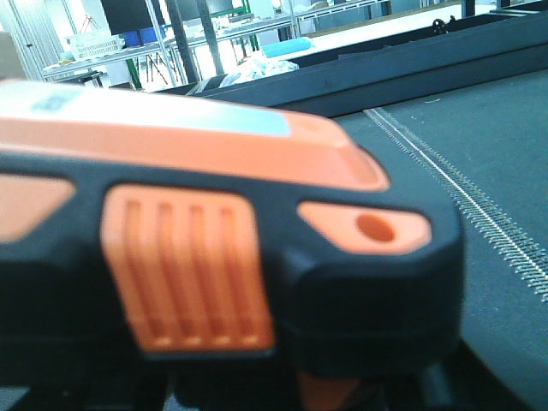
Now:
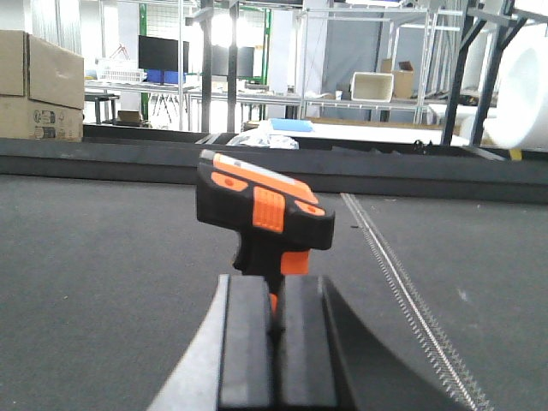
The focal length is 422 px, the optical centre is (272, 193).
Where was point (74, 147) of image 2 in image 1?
hidden
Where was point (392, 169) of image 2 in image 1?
[426, 58]
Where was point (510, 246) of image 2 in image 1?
out of view
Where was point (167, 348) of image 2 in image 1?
out of view
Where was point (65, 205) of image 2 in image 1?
hidden
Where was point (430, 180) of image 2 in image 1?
[480, 58]
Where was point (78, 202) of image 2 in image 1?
hidden
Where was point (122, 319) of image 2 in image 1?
out of view
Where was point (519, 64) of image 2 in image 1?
out of view
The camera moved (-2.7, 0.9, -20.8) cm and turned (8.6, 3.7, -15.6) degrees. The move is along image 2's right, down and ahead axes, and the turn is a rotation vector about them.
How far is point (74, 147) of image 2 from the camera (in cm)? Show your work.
In image 1: hidden, so can't triangulate
Estimated depth ≈ 91.0 cm
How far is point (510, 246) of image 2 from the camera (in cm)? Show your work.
In image 1: out of view, so can't triangulate
Estimated depth ≈ 67.8 cm
